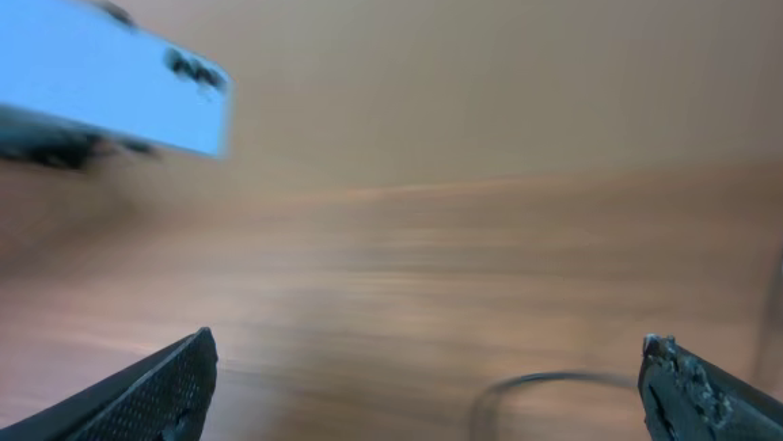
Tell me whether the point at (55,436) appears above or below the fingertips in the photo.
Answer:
In the photo, the point at (55,436) is below the fingertips.
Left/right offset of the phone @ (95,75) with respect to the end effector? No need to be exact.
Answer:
Around 0.19 meters to the left.
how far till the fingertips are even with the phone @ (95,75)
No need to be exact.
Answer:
The phone @ (95,75): 0.18 meters.
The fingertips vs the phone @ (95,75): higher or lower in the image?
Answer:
The fingertips are lower in the image.
